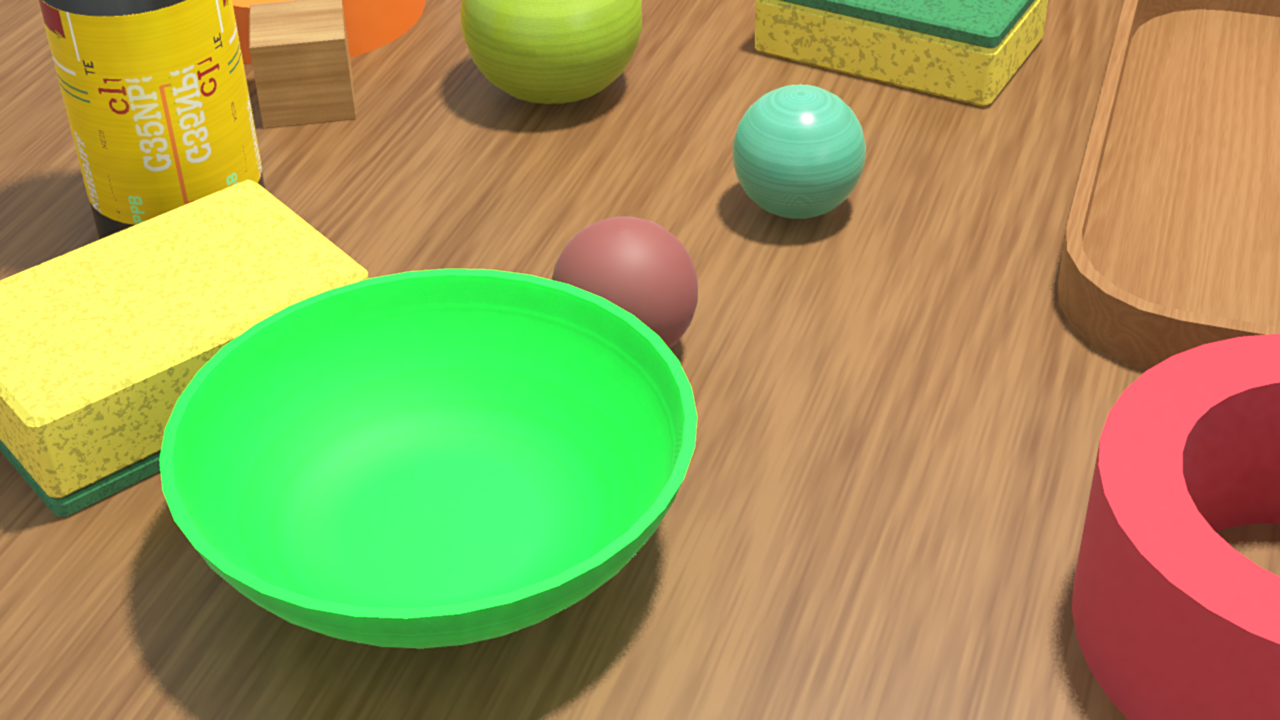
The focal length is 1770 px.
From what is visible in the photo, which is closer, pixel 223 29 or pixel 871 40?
pixel 223 29

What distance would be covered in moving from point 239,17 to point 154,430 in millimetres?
232

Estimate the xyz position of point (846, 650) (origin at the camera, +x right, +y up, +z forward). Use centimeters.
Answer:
(5.0, -7.1, 43.2)

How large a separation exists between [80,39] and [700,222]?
19.9cm

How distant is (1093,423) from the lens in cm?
49.6

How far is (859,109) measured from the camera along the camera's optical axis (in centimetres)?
63.4

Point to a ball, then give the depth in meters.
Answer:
[634,272], 0.493 meters

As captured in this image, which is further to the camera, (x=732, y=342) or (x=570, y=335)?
(x=732, y=342)

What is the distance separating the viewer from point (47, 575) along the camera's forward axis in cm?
45.8

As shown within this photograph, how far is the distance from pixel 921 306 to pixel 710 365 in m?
0.07

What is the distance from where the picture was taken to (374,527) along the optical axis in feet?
1.52

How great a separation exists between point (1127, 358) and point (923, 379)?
0.197ft

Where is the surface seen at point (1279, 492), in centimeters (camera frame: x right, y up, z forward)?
(16.5, -3.4, 45.6)

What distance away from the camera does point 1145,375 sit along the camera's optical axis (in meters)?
0.44

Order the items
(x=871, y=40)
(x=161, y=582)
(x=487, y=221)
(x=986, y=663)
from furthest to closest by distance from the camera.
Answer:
(x=871, y=40)
(x=487, y=221)
(x=161, y=582)
(x=986, y=663)

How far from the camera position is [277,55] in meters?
0.61

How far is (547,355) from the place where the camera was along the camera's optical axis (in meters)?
0.49

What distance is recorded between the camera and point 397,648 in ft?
1.43
